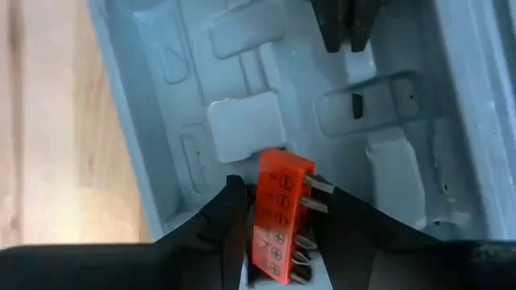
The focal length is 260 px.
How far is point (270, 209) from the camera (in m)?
0.09
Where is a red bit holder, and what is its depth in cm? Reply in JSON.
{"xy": [285, 168], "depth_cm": 8.9}
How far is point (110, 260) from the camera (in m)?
0.03
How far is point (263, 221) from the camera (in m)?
0.10
